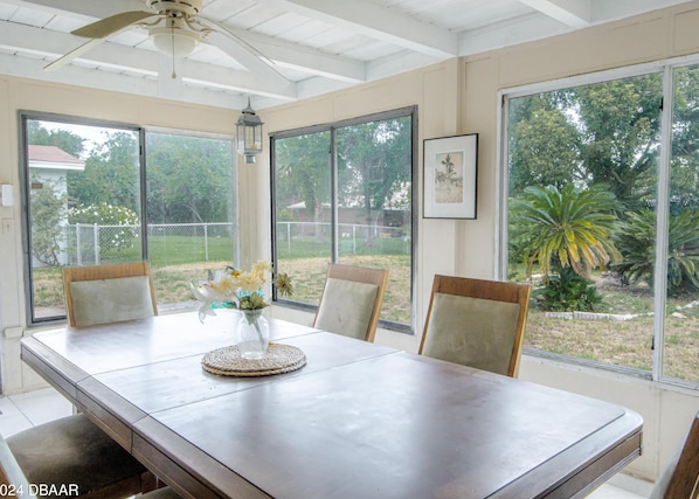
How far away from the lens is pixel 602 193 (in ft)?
9.01

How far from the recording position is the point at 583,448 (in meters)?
1.27

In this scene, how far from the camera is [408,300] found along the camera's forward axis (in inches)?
147

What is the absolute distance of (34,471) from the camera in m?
1.68

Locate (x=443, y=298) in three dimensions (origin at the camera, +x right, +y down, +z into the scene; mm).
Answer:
(436, 227, 2352)

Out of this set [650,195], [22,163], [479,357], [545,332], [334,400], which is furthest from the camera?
[22,163]

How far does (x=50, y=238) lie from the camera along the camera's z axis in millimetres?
3958

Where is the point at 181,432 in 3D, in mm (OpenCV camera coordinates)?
(-441, 483, 1342)

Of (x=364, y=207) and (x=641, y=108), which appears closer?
(x=641, y=108)

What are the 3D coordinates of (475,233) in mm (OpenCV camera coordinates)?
(814, -106, 3281)

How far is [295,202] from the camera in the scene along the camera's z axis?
15.5ft

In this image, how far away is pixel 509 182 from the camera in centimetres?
315

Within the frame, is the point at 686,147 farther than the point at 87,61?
No

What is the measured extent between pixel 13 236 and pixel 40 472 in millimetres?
2682

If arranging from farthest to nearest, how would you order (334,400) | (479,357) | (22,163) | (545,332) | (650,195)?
(22,163)
(545,332)
(650,195)
(479,357)
(334,400)

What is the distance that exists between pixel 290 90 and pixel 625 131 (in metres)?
2.74

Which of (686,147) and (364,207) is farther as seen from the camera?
(364,207)

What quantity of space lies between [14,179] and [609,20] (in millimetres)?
4014

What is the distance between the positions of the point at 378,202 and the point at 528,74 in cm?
145

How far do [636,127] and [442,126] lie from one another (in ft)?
3.89

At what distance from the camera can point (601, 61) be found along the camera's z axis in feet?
8.78

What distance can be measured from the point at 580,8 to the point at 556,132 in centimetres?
66

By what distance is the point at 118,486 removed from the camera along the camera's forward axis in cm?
174
